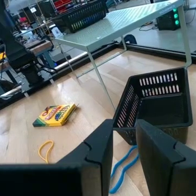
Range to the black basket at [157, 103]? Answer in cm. 34.3 cm
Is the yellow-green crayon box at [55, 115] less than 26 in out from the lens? yes
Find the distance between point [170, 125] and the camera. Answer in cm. 21.7 cm
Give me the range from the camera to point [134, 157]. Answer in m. 0.265 m
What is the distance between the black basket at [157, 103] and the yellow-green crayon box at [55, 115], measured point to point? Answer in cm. 25.1 cm
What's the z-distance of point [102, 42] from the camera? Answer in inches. 12.2 in
